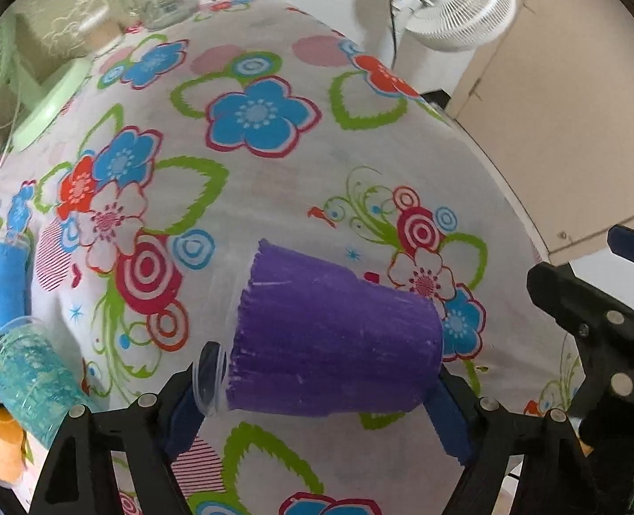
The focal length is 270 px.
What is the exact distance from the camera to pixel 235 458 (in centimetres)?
11.8

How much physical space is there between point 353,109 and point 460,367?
0.18m

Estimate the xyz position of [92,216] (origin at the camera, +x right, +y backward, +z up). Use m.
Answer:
(-0.169, -0.152, 0.034)

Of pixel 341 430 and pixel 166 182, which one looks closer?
pixel 341 430

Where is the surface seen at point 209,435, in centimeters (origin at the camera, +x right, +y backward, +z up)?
(-6.1, -12.1, -10.0)

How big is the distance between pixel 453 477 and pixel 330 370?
0.465ft

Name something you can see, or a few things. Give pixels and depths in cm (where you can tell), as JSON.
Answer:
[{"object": "teal cup", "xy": [26, 383]}, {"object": "flowered tablecloth", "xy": [269, 184], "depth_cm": 15.7}, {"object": "purple plastic cup", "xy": [335, 343], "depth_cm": 7.4}]

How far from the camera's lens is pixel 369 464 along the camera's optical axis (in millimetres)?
118

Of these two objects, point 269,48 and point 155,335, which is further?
point 269,48

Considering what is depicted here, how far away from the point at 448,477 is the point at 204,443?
15.3 cm

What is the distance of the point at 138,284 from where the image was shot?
0.14 metres

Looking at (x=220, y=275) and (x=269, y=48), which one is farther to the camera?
(x=269, y=48)

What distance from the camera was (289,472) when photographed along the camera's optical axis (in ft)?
0.38

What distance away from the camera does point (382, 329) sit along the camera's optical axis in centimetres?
8.0

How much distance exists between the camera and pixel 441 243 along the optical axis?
150mm

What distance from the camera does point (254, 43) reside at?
0.649ft

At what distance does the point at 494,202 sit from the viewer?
159 mm

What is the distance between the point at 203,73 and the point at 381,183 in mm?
186
